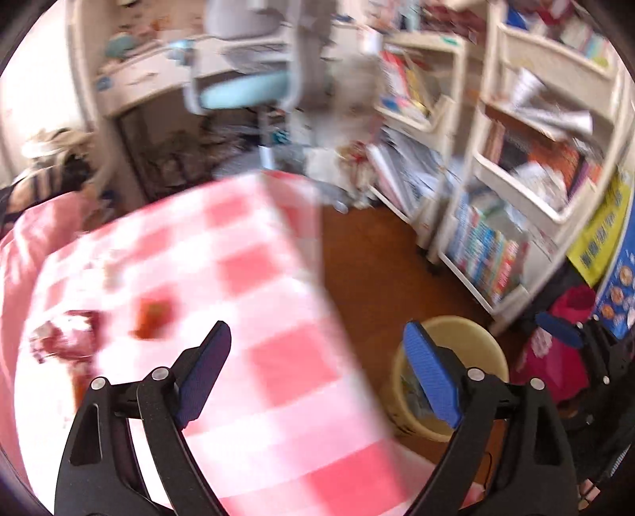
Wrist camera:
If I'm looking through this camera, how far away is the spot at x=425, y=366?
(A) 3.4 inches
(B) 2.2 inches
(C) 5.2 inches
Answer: A
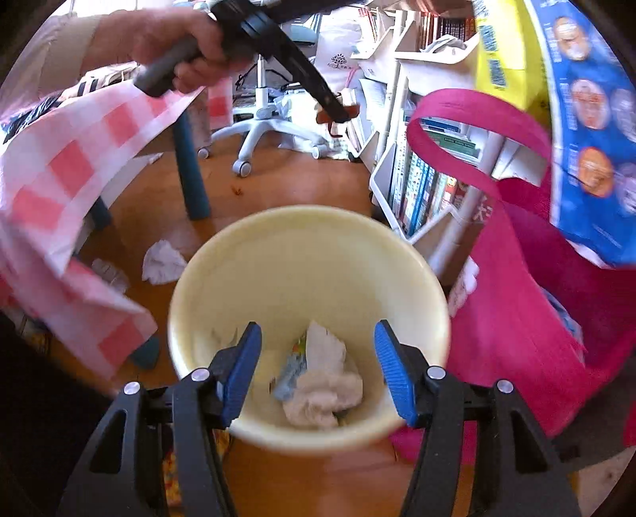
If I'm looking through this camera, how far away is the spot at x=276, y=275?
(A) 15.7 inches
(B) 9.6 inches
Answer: B
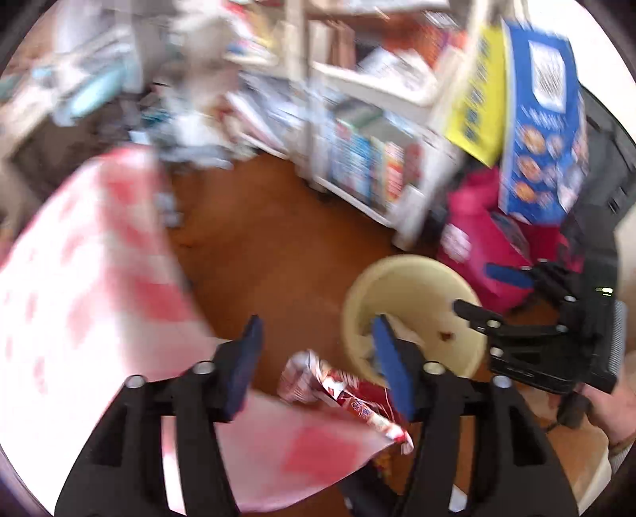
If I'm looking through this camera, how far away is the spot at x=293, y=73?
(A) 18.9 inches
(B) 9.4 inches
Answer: A
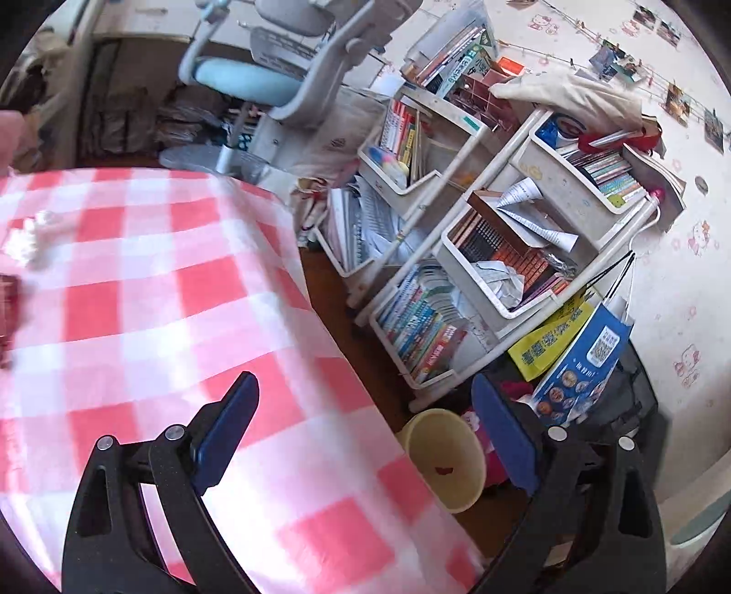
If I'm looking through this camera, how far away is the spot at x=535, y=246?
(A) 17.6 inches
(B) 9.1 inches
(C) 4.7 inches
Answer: A
